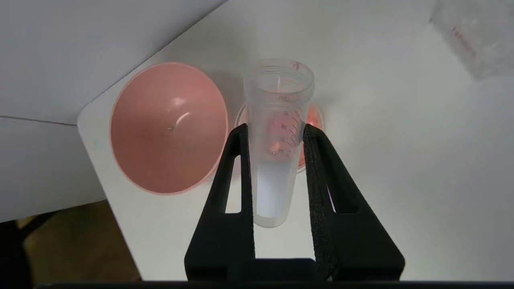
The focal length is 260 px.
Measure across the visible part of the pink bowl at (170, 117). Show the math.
Actual size ≈ 14.9 cm
Edge pixels: (148, 191), (188, 65)
Size in the image = √((188 - 148)² + (191 - 65)²) = 132 px
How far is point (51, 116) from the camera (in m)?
0.38
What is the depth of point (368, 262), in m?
0.07
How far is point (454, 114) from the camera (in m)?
0.29
